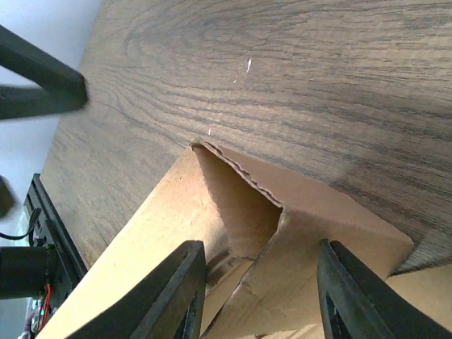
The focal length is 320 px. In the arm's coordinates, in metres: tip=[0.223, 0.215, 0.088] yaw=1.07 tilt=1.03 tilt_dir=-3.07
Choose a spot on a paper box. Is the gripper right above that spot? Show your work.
Paper box: at (261, 217)
Going straight down, the gripper lands at: (262, 259)
Error right in the picture ≈ -0.004 m
Error up in the picture ≈ 0.014 m
Picture right, in the arm's axes = (cos(yaw), sin(yaw)) = (cos(1.07), sin(1.07)) = (0.480, 0.877)
Picture up, in the arm's axes = (-sin(yaw), cos(yaw)) = (-0.877, 0.480)
Move = error right × picture right + error up × picture up = -0.004 × (0.480, 0.877) + 0.014 × (-0.877, 0.480) = (-0.014, 0.003) m
Target = tip + move = (0.223, 0.215) + (-0.014, 0.003) = (0.209, 0.218) m
Distance to move = √((-0.014)² + 0.003²) = 0.014 m
Lined up (within 0.02 m)? 0.014 < 0.02, so yes
